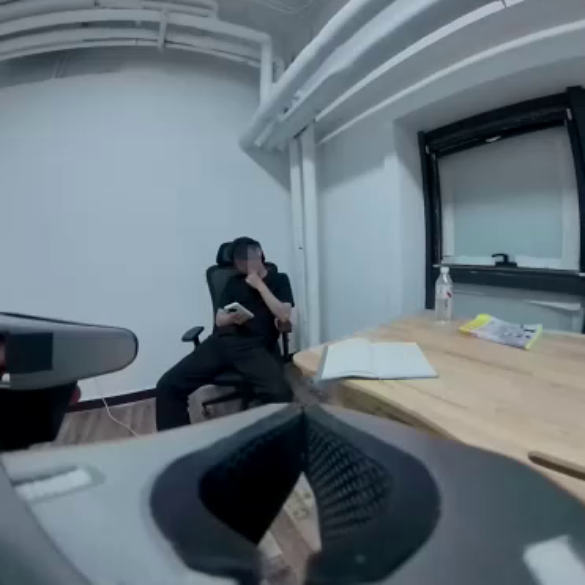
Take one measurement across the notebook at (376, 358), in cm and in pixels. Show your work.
Real size ≈ 30.3 cm
Edges: (322, 360), (426, 358)
Size in the image = √((426 − 322)² + (360 − 358)²) = 104 px
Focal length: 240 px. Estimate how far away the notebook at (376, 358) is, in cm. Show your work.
Distance = focal length × real size ÷ size in the image = 240 × 30.3 ÷ 104 = 69.9 cm
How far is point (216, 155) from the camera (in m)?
1.756
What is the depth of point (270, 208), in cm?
205.0
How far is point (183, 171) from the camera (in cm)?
164.2
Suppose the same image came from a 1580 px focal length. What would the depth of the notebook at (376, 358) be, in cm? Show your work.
Distance = focal length × real size ÷ size in the image = 1580 × 30.3 ÷ 104 = 460.3 cm
